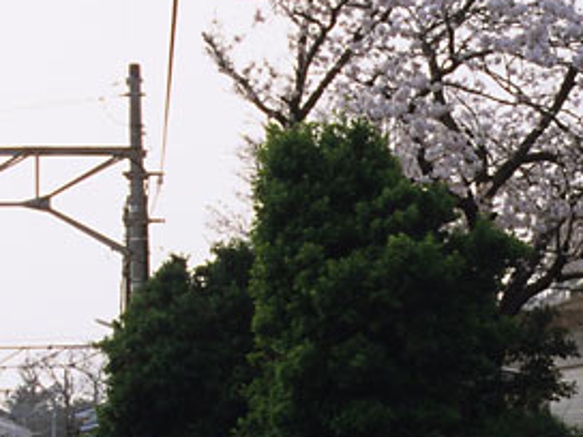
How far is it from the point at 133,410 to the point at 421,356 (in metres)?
5.56

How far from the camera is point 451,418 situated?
35.4 feet

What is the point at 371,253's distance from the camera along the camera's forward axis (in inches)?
438

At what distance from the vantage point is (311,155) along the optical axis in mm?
12154

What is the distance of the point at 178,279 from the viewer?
1634 cm

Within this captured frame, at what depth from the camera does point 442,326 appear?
11.1 meters

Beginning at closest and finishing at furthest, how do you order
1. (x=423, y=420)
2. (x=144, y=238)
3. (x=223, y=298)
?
1. (x=423, y=420)
2. (x=223, y=298)
3. (x=144, y=238)

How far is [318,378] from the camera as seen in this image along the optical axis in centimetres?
1093

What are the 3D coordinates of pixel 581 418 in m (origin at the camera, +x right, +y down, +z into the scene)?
(4.06, 2.80, 17.74)

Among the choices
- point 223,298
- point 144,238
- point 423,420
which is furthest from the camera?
point 144,238

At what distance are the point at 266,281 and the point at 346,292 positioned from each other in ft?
4.60

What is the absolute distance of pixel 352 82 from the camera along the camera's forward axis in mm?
17605

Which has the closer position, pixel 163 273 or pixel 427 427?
pixel 427 427

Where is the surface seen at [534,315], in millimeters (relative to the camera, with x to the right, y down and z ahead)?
(3099, 1241, 16156)

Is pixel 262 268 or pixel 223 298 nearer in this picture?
pixel 262 268

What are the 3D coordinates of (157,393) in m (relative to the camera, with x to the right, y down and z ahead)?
(-1.60, 2.09, 15.23)

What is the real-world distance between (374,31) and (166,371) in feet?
17.7

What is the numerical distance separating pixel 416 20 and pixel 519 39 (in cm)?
142

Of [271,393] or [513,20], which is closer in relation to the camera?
[271,393]

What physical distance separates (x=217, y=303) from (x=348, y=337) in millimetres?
4513

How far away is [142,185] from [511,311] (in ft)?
20.9

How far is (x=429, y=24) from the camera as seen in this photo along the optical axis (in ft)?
53.7

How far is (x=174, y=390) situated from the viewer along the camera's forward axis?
1509 centimetres
